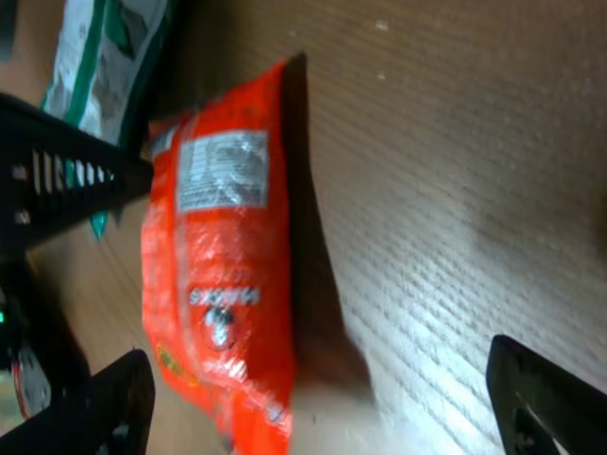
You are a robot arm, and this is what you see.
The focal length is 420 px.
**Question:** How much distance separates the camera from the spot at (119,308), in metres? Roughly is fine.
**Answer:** I'd estimate 0.31m.

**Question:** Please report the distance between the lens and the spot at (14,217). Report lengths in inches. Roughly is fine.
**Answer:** It's 7in away.

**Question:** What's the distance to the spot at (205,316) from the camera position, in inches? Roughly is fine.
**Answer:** Depth: 7in.

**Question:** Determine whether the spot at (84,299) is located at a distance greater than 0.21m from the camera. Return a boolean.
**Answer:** true

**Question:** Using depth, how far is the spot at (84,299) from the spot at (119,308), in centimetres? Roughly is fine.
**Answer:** Just about 6cm.

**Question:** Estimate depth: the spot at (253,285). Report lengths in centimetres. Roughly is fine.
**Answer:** That's 16cm.

